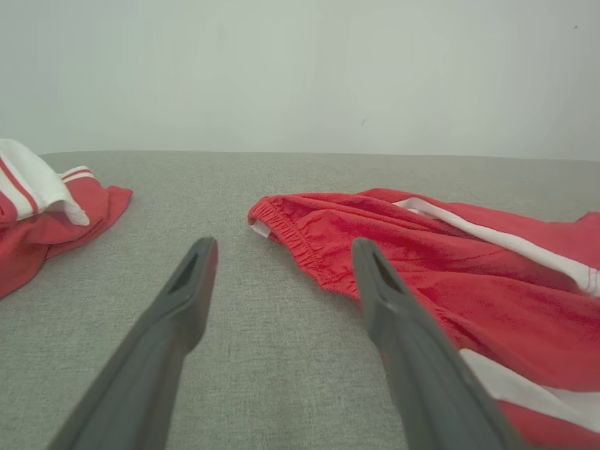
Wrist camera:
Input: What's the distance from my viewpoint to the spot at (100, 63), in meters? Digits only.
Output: 0.512
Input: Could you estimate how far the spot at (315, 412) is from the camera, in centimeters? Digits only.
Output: 18.3
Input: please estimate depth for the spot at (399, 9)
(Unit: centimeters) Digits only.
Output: 55.8
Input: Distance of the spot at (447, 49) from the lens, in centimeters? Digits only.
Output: 61.1
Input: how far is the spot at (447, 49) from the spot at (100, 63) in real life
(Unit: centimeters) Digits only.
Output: 59.6
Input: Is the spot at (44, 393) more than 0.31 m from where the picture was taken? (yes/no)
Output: No.
